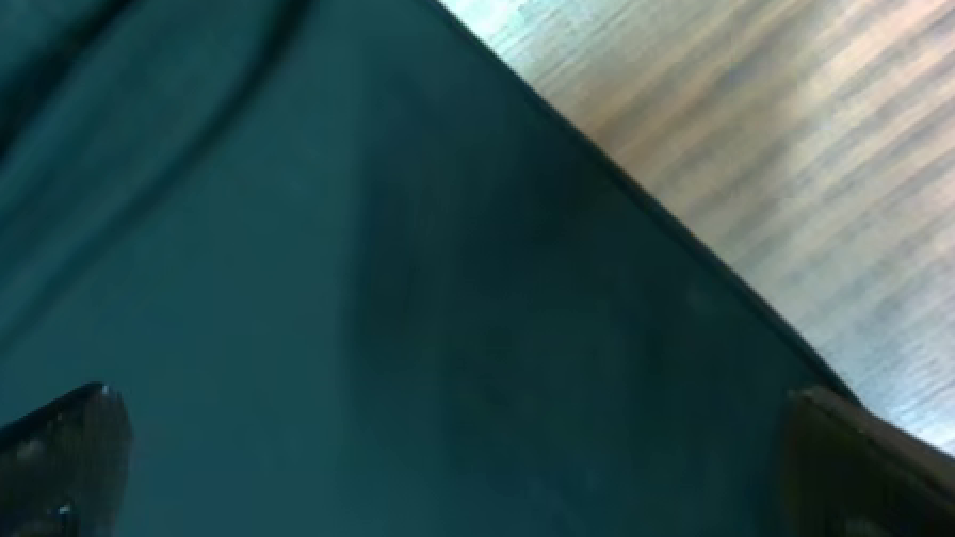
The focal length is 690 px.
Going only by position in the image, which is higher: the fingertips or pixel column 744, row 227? pixel column 744, row 227
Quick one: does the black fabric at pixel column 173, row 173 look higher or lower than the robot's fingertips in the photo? higher
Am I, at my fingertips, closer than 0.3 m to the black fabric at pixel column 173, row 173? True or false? true
